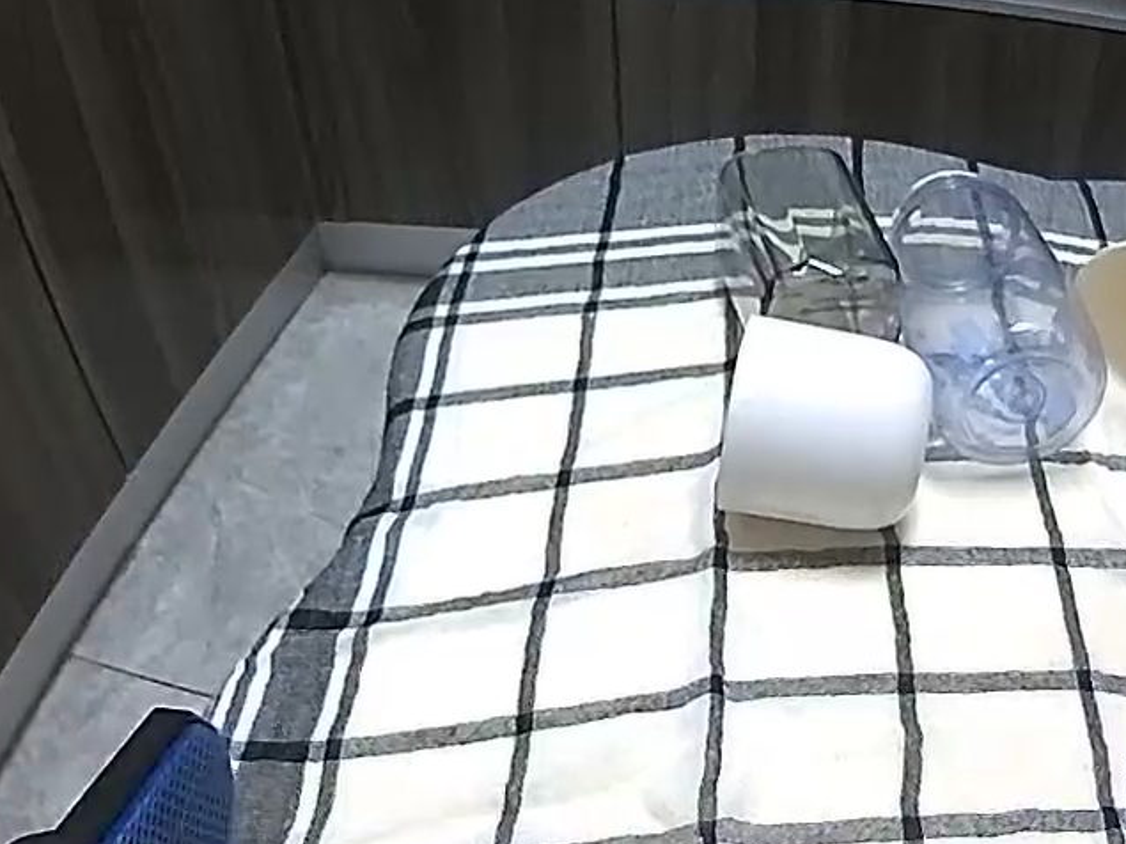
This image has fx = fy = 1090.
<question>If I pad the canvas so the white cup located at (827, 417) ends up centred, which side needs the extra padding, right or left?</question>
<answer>right</answer>
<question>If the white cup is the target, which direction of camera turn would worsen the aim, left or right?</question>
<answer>left</answer>
